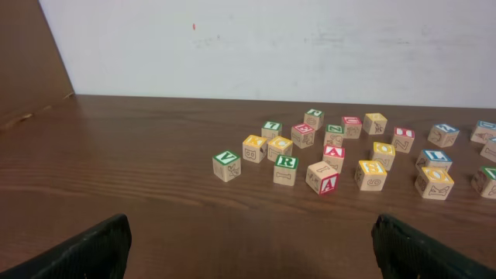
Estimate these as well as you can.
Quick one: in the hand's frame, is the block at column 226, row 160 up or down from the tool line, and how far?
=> down 112 millimetres
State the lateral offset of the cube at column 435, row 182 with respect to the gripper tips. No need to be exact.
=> right 237 millimetres
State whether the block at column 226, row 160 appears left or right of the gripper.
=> left
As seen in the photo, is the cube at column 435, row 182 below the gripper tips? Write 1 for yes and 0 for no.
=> 0
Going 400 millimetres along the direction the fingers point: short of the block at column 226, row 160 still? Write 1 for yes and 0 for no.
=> 0
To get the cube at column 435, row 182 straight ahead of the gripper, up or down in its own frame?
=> down
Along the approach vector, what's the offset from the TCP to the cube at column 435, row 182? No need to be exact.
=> 192 millimetres
